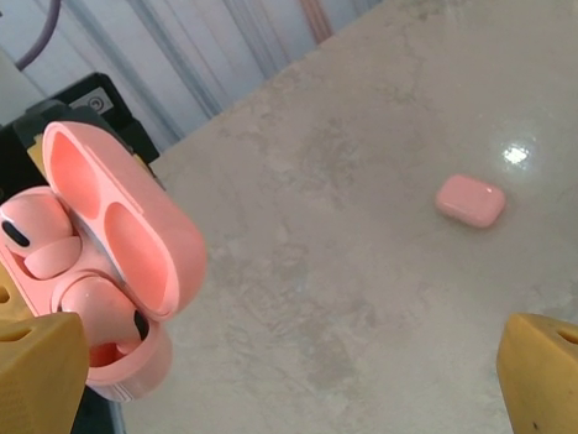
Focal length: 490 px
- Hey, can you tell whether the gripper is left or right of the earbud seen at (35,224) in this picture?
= right
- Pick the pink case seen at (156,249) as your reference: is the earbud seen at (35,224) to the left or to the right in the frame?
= left
